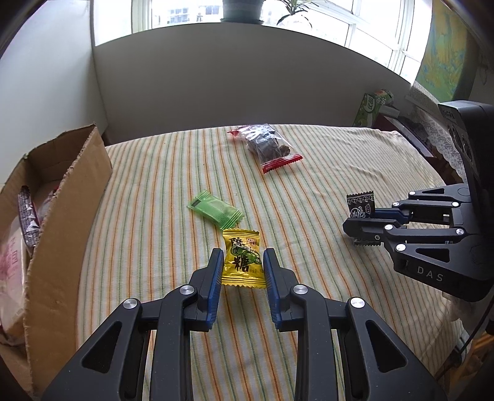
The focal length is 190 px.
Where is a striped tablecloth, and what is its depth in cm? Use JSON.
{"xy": [324, 173], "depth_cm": 21.4}
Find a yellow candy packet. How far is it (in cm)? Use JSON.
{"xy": [243, 258], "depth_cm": 12.0}
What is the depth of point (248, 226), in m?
0.16
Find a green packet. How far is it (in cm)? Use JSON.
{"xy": [215, 209], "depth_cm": 16.2}
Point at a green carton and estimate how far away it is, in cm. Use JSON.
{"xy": [372, 106], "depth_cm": 64.8}
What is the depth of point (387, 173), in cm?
23.3
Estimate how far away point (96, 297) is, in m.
0.10
